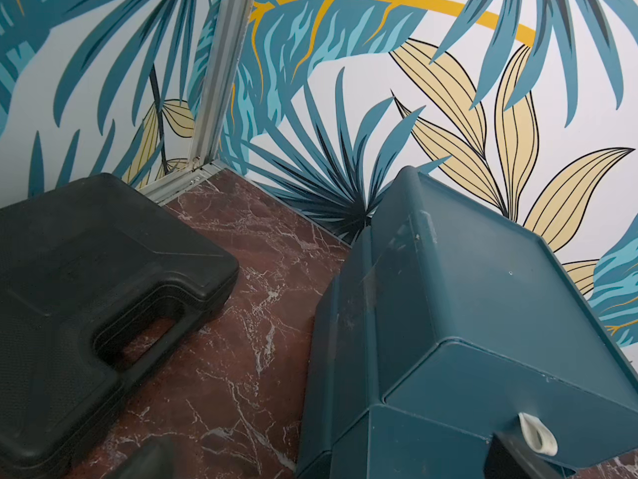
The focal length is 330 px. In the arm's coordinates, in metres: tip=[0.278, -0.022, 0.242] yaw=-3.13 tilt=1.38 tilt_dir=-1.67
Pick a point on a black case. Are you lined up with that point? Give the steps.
Black case: pixel (9, 301)
Spot straight below the gripper: below the picture
Error right in the picture ≈ -0.168 m
Error up in the picture ≈ 0.129 m
Picture right, in the arm's axes = (cos(yaw), sin(yaw)) = (cos(-3.13), sin(-3.13)) = (-1.000, -0.012)
Picture up, in the arm's axes = (-sin(yaw), cos(yaw)) = (0.012, -1.000)
Move = error right · picture right + error up · picture up = -0.168 · (-1.000, -0.012) + 0.129 · (0.012, -1.000) = (0.170, -0.127) m
Goal = tip + move = (0.278, -0.022) + (0.170, -0.127) = (0.448, -0.149) m
Length of the move = √(0.170² + (-0.127)²) = 0.212 m
Lined up (within 0.02 m)? 0.212 ≥ 0.02, so no
